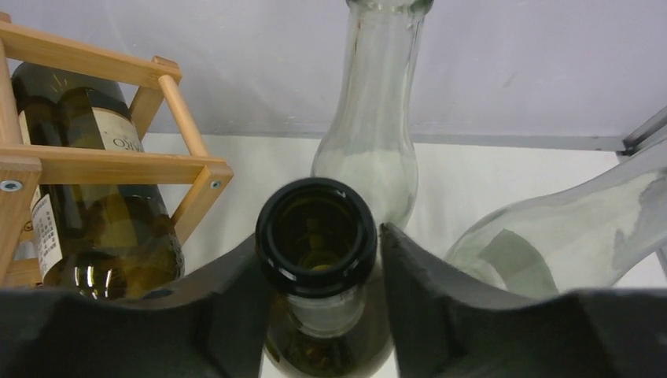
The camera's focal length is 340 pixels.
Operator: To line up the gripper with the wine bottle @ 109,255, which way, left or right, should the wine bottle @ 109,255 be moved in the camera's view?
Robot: Right.
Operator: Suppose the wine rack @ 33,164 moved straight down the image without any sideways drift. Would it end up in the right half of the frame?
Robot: No.
